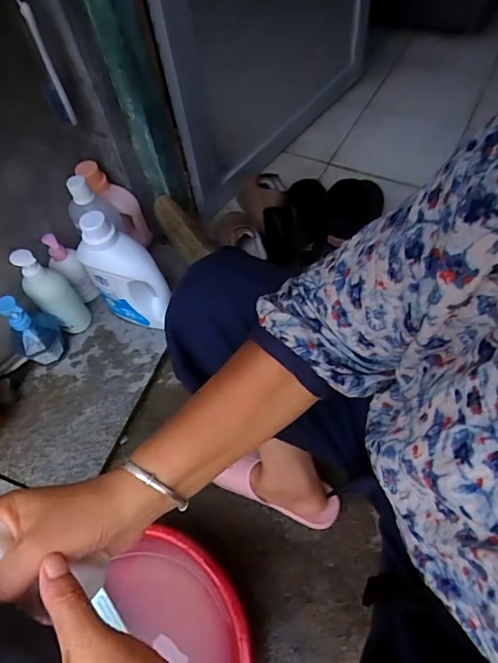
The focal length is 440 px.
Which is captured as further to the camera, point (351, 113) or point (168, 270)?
point (351, 113)

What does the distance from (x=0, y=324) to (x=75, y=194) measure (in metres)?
0.31

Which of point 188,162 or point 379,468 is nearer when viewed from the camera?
point 379,468

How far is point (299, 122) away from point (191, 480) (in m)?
1.26

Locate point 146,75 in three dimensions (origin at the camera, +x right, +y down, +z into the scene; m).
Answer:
(-0.191, -0.478, 0.827)

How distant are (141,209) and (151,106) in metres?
0.22

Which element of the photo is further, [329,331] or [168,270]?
[168,270]

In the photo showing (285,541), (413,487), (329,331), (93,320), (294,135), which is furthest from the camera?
(294,135)

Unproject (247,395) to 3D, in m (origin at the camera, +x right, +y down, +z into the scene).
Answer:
(-0.001, 0.051, 0.356)

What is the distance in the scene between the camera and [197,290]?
48.6 centimetres

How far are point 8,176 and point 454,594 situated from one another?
0.92 meters

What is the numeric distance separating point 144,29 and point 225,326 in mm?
628

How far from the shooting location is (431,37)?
1657mm

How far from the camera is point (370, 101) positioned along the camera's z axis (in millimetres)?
1471

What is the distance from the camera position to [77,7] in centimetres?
70.2

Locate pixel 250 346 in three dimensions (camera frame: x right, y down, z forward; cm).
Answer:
(0.1, 1.2, 37.1)

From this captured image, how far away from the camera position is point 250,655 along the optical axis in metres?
0.58

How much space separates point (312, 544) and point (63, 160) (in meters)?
0.88

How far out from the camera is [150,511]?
1.044 ft

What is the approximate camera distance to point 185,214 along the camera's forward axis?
1.04m

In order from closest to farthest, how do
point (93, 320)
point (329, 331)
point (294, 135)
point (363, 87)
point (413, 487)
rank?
point (413, 487)
point (329, 331)
point (93, 320)
point (294, 135)
point (363, 87)

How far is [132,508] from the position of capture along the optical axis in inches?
12.18

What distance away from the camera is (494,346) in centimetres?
24.6
